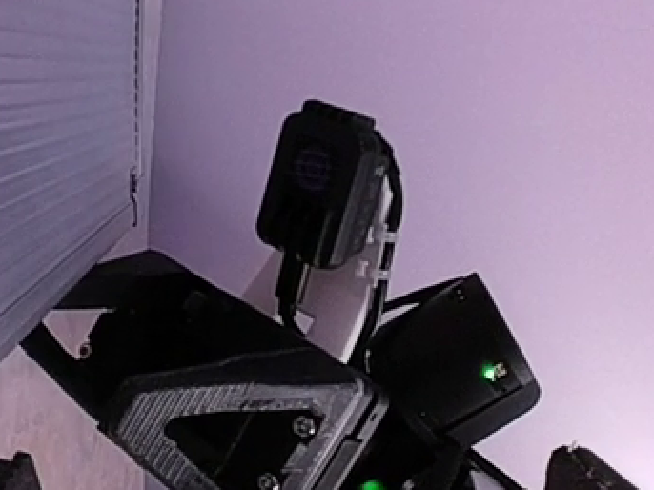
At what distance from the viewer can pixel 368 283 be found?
24.4cm

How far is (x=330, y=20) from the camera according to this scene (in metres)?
0.678

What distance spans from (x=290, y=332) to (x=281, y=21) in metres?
0.515

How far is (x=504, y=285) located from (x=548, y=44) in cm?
26.8

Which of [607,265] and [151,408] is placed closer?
[151,408]

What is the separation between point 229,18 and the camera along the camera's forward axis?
668mm

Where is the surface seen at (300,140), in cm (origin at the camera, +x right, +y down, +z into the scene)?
(-0.9, -3.5, 22.5)

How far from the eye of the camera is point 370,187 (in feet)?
0.748

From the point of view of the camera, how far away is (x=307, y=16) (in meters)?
0.676

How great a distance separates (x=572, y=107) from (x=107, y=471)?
1.931ft

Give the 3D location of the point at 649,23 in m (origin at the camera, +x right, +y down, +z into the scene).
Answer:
(0.389, -0.252, 0.712)

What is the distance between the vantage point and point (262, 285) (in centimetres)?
25.5

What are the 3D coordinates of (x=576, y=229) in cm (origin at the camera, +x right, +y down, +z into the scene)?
(27.5, -1.2, 70.9)

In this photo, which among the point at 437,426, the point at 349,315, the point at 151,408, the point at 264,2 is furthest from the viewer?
the point at 264,2

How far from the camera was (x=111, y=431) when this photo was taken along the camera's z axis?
154mm

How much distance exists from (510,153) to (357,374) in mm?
546

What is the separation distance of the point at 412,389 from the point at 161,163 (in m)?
0.447

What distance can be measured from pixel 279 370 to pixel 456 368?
13.0 centimetres

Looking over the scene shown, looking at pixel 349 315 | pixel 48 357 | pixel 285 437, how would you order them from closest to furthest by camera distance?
pixel 285 437 < pixel 48 357 < pixel 349 315

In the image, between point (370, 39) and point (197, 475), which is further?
point (370, 39)

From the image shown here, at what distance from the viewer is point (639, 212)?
717 mm

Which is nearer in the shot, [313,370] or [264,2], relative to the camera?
[313,370]

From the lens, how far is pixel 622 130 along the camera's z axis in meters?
0.711
